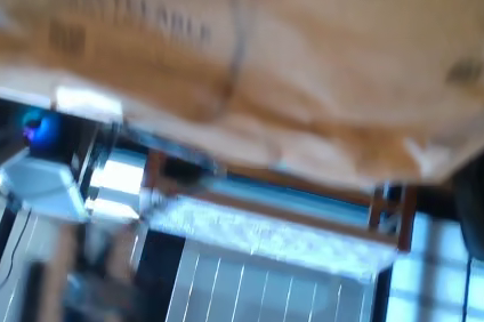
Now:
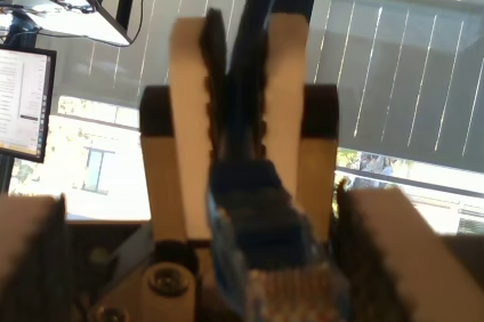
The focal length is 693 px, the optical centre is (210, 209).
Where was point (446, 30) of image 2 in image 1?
[300, 294]
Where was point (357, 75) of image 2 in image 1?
out of view
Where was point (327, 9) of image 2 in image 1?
[192, 268]
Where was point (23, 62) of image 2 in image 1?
out of view
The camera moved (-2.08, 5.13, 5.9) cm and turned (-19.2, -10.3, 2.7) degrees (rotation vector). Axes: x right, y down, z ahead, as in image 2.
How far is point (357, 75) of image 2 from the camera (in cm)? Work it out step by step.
Match in image 1: out of view, so can't triangulate
Depth ≈ 255.1 cm
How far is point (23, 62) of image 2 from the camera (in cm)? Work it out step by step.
Match in image 1: out of view, so can't triangulate
Depth ≈ 212.6 cm
